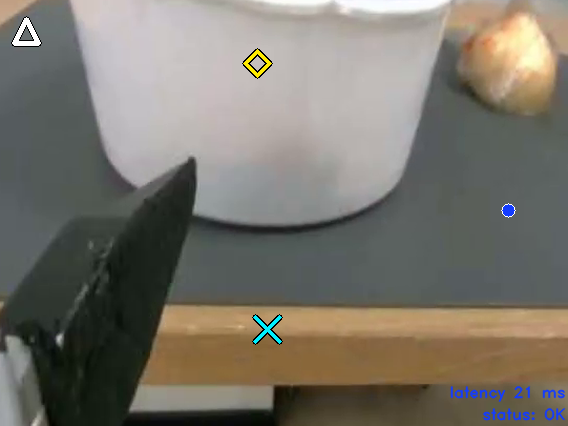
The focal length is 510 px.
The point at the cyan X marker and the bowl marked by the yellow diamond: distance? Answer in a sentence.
A string stretched from the point at the cyan X marker to the bowl marked by the yellow diamond would measure 9 cm.
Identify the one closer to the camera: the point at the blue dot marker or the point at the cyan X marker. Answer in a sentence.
Between the point at the cyan X marker and the point at the blue dot marker, the nearer to the camera turns out to be the point at the cyan X marker.
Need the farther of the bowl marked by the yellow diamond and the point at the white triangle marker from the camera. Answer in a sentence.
Of the bowl marked by the yellow diamond and the point at the white triangle marker, the camera is farther from the point at the white triangle marker.
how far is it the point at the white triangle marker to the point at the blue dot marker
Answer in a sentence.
The distance from the point at the white triangle marker to the point at the blue dot marker is 43 cm.
